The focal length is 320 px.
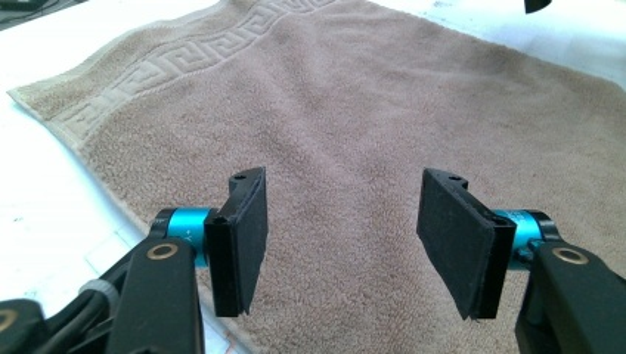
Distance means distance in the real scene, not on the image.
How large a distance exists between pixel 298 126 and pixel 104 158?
13.8 centimetres

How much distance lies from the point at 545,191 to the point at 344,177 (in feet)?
0.449

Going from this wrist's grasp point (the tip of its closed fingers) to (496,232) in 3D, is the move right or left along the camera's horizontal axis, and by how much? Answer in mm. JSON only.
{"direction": "right", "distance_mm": 30}

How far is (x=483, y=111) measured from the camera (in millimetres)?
264

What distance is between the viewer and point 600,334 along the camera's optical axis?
0.049 metres

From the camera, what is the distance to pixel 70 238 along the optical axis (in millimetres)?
184

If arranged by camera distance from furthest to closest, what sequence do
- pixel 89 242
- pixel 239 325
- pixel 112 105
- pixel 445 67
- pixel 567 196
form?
pixel 445 67
pixel 112 105
pixel 567 196
pixel 89 242
pixel 239 325

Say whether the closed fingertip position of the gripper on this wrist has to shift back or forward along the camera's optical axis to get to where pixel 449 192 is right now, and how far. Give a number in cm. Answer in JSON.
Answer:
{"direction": "back", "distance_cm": 2.6}

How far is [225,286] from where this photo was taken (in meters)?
0.074

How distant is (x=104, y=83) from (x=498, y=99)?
338 mm

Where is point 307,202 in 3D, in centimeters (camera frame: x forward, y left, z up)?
(19.9, 0.3, -1.6)

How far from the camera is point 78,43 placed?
1.025ft

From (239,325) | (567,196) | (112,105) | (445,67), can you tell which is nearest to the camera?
(239,325)

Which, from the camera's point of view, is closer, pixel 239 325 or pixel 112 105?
pixel 239 325

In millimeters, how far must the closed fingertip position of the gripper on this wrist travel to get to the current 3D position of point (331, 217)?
83

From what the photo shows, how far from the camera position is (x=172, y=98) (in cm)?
26.0

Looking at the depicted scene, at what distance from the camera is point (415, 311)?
164 mm

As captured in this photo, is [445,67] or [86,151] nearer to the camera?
[86,151]

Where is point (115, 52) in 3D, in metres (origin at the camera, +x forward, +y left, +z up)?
(0.292, 0.181, 0.115)

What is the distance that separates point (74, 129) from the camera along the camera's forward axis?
0.238m

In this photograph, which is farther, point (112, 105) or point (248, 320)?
point (112, 105)

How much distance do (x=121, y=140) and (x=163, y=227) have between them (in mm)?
187

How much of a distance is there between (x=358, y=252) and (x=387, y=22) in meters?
0.269

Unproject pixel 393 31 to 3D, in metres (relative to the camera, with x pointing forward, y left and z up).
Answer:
(0.336, -0.084, 0.153)

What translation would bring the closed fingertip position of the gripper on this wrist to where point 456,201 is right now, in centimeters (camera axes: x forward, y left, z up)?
(-3.1, -2.8, 0.1)

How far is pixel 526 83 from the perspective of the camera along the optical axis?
0.944 feet
